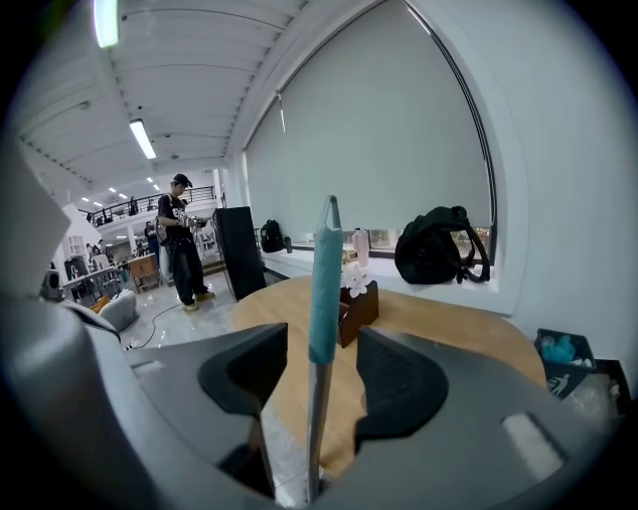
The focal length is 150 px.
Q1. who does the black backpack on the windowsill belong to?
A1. can't tell from the photo

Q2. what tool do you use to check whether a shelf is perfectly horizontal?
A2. a spirit level

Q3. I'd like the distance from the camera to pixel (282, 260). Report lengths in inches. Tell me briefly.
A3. Approximately 75.6 inches.

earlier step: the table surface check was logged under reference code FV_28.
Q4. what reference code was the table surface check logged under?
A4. FV_28

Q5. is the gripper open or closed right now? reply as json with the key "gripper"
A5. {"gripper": "open"}

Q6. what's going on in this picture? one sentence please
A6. a wrist-type camera looks past two dark gripper jaws and an upright teal and metal object toward a wooden table, in a big white room with a person standing in the background.

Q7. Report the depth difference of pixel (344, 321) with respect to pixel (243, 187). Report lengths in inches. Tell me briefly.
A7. -99.8 inches.

